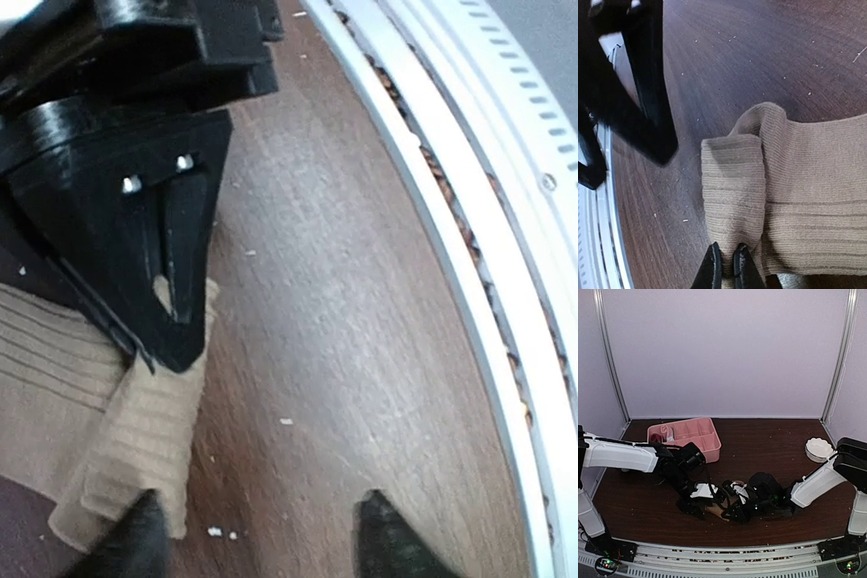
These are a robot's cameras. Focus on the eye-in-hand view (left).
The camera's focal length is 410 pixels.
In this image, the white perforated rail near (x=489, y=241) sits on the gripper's right.
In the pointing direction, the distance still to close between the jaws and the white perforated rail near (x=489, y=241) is 9.7 cm.
